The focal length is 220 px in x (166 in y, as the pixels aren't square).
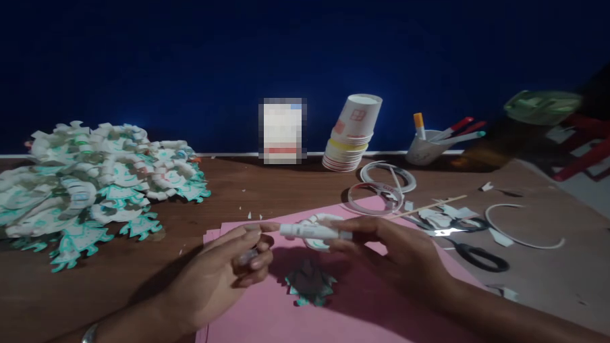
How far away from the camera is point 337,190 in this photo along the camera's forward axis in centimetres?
40.5

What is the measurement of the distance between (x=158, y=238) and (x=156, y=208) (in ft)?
0.238

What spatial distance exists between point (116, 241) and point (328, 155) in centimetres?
39.5

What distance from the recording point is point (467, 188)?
0.442 meters

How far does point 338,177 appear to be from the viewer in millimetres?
440

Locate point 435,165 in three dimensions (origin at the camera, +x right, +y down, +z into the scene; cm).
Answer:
(26.9, -1.5, 50.5)

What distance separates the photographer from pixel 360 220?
0.219 meters

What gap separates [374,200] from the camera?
39.2 cm

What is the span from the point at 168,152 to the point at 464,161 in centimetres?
59.7

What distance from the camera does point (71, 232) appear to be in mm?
245

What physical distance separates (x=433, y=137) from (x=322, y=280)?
39.6 centimetres

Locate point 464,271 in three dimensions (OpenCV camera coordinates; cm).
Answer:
(20.0, 17.0, 30.3)

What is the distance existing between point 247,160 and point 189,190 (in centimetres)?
15.2

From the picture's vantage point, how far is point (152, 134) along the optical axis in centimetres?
142.9

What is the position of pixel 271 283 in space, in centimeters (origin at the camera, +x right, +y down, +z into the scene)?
(-4.1, 18.2, 25.3)

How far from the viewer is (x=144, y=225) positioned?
290mm

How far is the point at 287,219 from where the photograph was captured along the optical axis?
0.336m

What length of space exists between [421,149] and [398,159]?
67 millimetres
